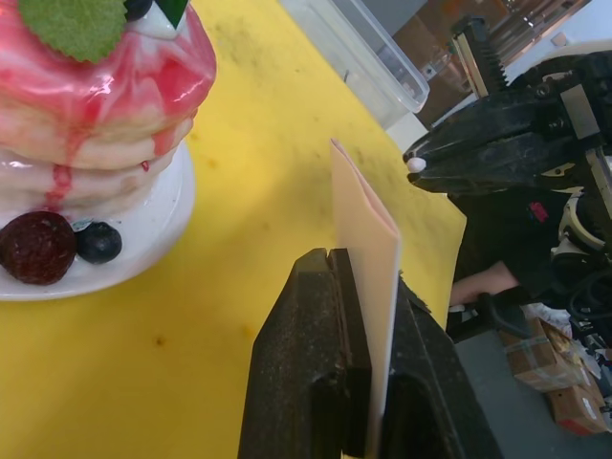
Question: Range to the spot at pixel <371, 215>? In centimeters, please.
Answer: 6.4 centimeters.

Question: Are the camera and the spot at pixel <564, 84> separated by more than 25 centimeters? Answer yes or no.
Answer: No.

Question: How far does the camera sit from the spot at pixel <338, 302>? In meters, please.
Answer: 0.060 meters.

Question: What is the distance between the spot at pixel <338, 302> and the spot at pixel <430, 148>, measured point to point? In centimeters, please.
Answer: 7.4 centimeters.

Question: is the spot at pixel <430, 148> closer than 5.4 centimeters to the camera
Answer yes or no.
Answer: No.

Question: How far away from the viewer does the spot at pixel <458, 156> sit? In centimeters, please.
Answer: 11.7 centimeters.

